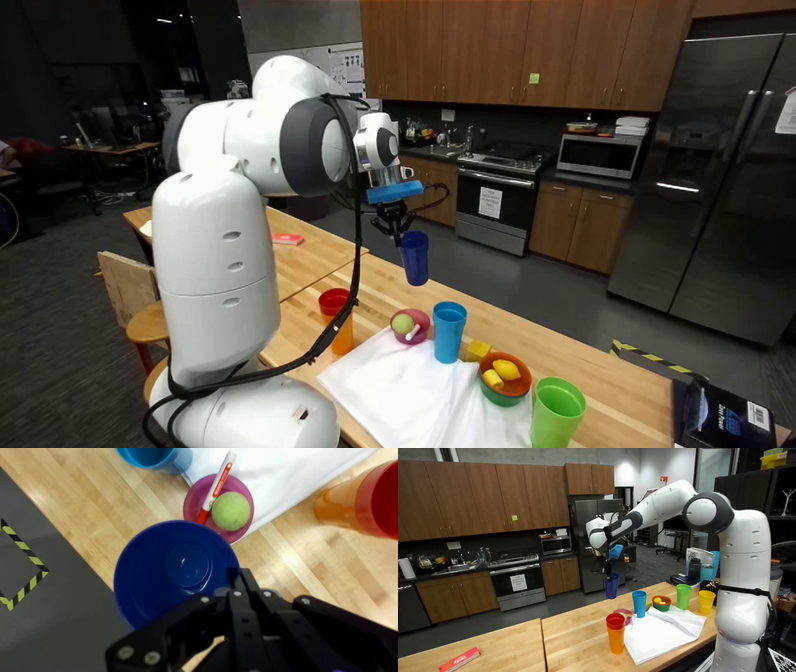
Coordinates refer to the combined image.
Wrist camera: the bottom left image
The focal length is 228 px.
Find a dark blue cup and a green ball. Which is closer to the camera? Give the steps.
Dark blue cup: at (146, 572), depth ≈ 20.2 cm
Green ball: at (231, 511), depth ≈ 36.4 cm
Comparison: 20.2 < 36.4
Closer: dark blue cup
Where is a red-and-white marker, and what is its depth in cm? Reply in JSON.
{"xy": [217, 486], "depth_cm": 37.4}
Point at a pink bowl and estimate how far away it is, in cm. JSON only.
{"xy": [192, 508], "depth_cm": 40.6}
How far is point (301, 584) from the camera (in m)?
0.444
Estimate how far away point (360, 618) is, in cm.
10.7
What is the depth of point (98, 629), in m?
1.707
